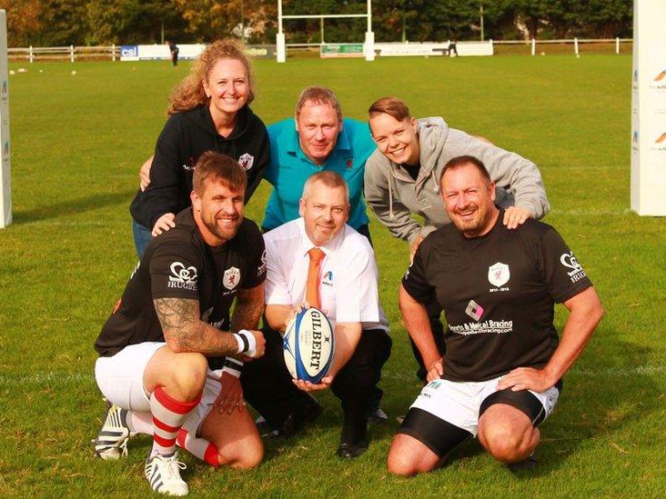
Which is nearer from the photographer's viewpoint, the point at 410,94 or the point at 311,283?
the point at 311,283

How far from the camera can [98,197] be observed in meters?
14.1

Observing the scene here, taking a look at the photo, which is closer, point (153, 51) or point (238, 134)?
point (238, 134)

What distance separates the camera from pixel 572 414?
6042 mm

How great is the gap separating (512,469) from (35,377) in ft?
9.84

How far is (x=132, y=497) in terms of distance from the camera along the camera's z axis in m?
4.96

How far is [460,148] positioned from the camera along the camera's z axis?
5.82m

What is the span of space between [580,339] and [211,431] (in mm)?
1806

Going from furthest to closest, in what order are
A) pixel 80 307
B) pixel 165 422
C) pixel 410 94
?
pixel 410 94
pixel 80 307
pixel 165 422

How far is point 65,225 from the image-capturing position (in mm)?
12133

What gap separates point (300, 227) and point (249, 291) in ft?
1.52

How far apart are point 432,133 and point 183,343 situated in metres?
1.79

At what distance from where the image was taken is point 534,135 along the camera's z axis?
20.7 metres

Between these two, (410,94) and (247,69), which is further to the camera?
(410,94)

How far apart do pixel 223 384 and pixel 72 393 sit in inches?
50.0

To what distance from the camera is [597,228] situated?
459 inches

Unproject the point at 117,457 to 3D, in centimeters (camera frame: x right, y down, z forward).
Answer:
(-105, 102, 546)

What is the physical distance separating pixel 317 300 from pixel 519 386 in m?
1.11

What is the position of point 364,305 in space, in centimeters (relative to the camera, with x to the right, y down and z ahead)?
(16, 28, 563)

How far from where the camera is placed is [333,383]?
5.66m

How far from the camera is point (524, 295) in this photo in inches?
205

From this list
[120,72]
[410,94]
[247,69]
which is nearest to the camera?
[247,69]

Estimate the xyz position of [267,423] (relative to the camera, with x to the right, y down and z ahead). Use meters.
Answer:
(-0.35, 0.93, 6.02)
